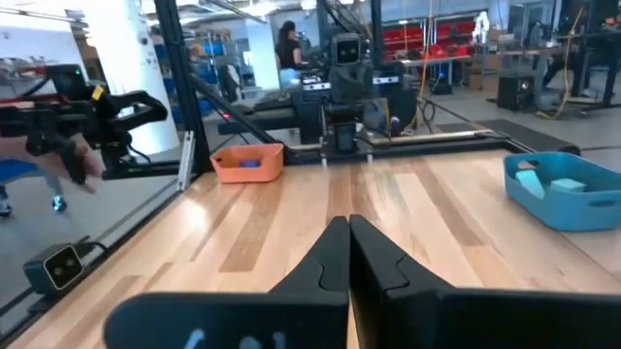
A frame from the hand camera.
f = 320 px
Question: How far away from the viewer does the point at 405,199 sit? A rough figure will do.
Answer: 553 millimeters

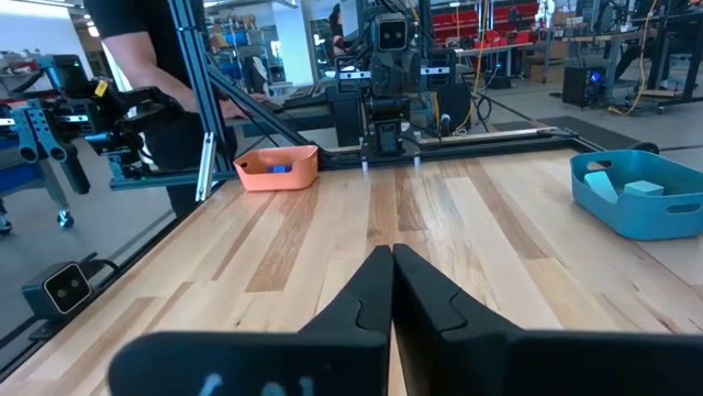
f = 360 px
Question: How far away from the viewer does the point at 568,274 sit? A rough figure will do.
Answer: 374 millimeters

